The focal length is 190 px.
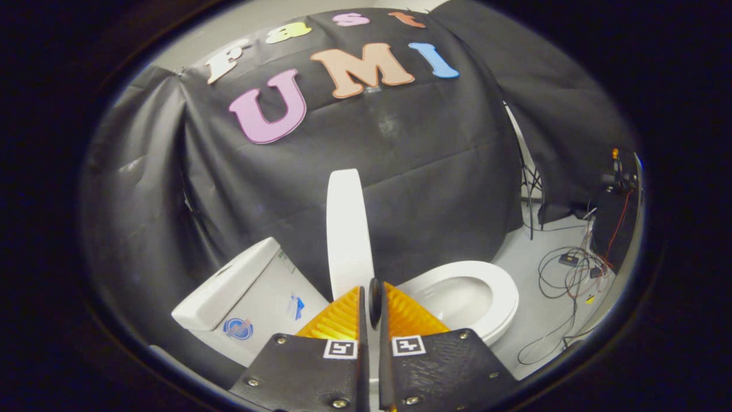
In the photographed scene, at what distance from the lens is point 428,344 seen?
5.8cm

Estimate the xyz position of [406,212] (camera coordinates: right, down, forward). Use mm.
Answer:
(157, 28, 736)

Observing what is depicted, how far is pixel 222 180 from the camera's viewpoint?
1.959 ft

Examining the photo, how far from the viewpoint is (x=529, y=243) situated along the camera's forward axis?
83.6 cm

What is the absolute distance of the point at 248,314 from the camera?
207 millimetres

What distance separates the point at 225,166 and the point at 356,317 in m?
0.797

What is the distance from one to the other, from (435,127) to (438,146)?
0.091 m

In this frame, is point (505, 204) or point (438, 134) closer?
point (438, 134)

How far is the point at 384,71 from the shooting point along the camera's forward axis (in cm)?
61.9

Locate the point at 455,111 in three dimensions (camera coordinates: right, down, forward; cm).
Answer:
(38.6, -47.8, 68.5)

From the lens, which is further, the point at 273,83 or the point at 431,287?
the point at 273,83

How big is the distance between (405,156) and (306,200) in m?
0.417

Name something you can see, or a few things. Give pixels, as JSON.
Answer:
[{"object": "lid", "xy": [347, 230]}]

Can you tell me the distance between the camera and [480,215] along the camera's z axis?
2.544ft

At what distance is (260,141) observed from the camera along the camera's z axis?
2.036 ft

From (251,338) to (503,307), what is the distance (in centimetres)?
45.8

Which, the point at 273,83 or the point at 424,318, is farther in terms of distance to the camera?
the point at 273,83

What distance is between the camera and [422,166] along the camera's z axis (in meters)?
0.715
